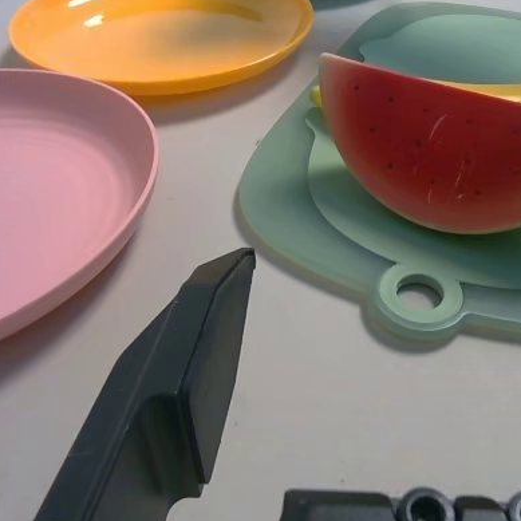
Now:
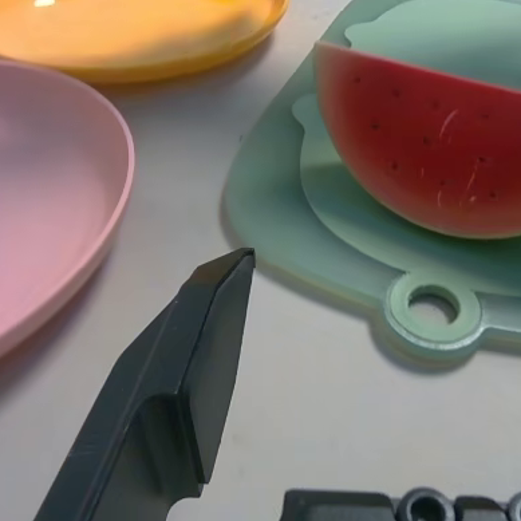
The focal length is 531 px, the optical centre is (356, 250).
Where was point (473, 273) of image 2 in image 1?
[460, 265]
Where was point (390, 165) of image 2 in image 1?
[386, 165]
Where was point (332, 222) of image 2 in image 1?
[334, 218]
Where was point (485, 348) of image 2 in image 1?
[465, 332]
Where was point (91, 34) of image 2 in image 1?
[130, 50]
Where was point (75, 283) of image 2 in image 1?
[102, 261]
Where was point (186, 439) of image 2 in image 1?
on the gripper
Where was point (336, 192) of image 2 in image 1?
[340, 191]
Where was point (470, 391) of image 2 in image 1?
[449, 369]
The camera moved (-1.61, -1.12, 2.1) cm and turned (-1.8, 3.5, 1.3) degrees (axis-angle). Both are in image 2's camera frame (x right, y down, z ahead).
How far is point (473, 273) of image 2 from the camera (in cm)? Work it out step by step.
Match in image 1: (460, 265)
Lens distortion: small
Corrected for the turn = (460, 265) rotated by (1.8, -3.5, -1.3) degrees = (427, 246)
Shift in x = 427 - 473 = -46 px
Pixels from centre = 427 - 356 = 71 px
Depth = (focal length * move right - pixels from centre * move ahead) / shift = (531 * (-1.61) - 71 * 2.1) / (-46) = (-854.91 - 149.1) / (-46) = -1004.01 / (-46) = 21.8 cm
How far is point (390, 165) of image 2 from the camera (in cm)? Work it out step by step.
Match in image 1: (386, 165)
Lens distortion: small
Corrected for the turn = (386, 165) rotated by (1.8, -3.5, -1.3) degrees = (351, 148)
Shift in x = 351 - 390 = -39 px
Pixels from centre = 351 - 356 = -5 px
Depth = (focal length * move right - pixels from centre * move ahead) / shift = (531 * (-1.61) - (-5) * 2.1) / (-39) = (-854.91 - (-10.5)) / (-39) = -844.41 / (-39) = 21.7 cm
